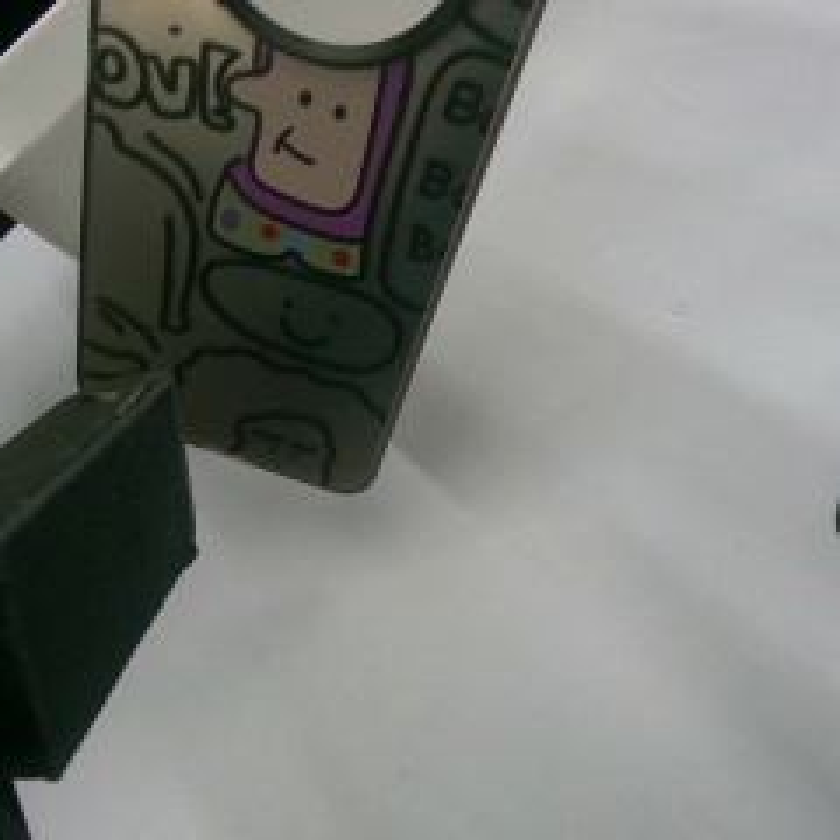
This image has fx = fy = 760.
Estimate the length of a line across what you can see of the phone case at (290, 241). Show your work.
Real size ≈ 8.0 cm
Edge pixels: (85, 234), (456, 247)
Apparent size = sqrt((456 - 85)^2 + (247 - 234)^2) = 371 px
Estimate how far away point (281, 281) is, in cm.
16.4
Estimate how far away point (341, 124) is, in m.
0.144
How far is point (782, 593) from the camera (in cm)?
16.9
